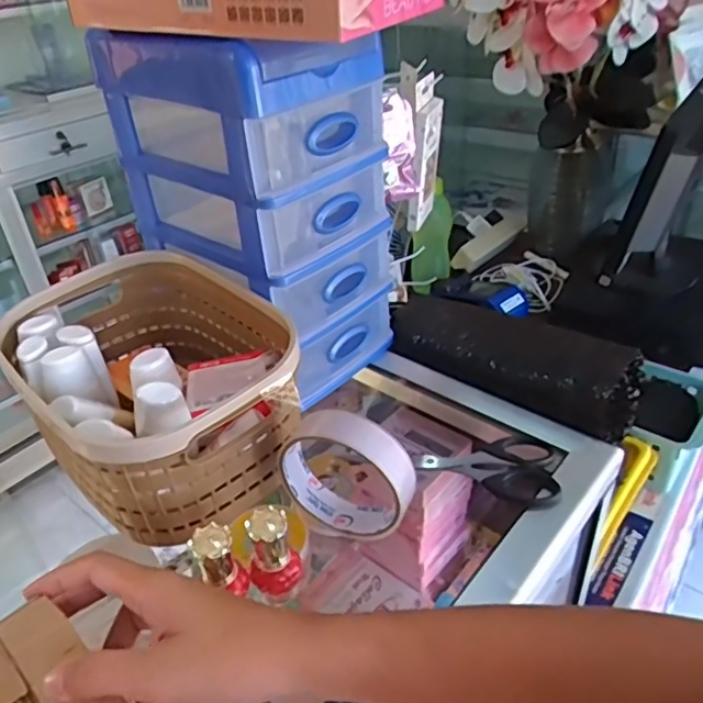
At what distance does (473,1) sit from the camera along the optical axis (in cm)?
103.2

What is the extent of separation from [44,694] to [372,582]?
34.4 centimetres

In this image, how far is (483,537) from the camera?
2.012 feet

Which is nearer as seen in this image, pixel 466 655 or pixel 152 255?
pixel 466 655

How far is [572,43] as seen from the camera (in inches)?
36.93

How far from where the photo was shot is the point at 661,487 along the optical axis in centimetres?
72.0

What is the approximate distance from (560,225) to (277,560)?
981 mm

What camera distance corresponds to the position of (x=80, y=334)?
44.3 centimetres

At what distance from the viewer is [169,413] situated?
39.4cm

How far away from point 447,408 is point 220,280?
0.683 feet

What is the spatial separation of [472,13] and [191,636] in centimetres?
106.6

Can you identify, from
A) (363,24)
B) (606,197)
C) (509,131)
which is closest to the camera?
(363,24)

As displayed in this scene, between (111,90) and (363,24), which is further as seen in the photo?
(111,90)

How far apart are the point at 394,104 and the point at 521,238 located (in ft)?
2.553

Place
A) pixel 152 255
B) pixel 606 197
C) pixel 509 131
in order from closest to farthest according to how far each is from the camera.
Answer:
1. pixel 152 255
2. pixel 606 197
3. pixel 509 131

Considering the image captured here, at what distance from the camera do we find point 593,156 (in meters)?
1.120

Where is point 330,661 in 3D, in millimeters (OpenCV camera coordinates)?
(-10, 138, 282)

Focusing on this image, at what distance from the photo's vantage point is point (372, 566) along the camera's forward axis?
23.32 inches

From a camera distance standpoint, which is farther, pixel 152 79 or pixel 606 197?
pixel 606 197

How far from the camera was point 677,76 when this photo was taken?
1134mm

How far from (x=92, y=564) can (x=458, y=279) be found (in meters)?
0.857

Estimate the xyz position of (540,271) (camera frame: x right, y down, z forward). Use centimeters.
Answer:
(34.1, -14.3, 112.8)

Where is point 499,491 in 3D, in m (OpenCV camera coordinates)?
(0.099, 0.094, 0.423)
